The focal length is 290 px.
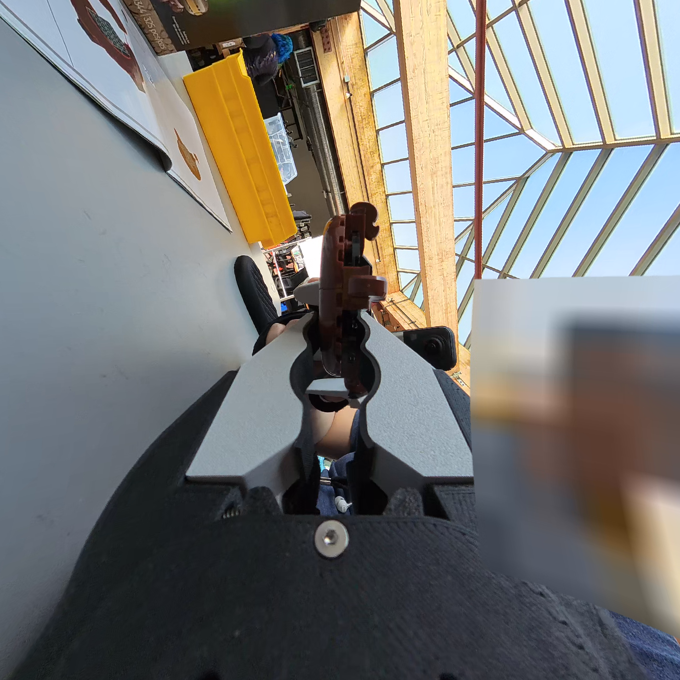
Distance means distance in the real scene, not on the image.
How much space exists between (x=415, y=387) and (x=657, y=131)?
660.8 centimetres

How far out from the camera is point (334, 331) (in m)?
0.12

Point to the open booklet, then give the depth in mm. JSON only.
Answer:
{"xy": [110, 73], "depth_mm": 186}

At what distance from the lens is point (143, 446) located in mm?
122

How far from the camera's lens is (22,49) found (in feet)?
0.41

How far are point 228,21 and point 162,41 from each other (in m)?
0.08

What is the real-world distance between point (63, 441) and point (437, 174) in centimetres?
517.3

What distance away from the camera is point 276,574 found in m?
0.05

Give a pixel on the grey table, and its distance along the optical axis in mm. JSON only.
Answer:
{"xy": [73, 294], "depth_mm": 111}

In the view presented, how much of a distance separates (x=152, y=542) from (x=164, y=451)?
0.069 feet

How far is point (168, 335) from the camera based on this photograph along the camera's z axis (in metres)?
0.17

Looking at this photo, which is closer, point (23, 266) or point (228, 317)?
point (23, 266)

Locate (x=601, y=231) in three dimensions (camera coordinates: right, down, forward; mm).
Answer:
(4342, -1799, 4743)

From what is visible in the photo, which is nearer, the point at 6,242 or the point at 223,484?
the point at 223,484

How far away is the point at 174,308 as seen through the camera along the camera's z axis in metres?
0.19

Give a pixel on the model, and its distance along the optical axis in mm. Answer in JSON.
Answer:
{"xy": [333, 272], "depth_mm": 113}

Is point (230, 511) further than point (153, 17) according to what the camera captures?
No

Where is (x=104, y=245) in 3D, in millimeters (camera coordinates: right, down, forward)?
(-114, -46, 139)

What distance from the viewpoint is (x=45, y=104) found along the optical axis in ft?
0.42

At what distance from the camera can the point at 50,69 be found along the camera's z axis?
0.14 m
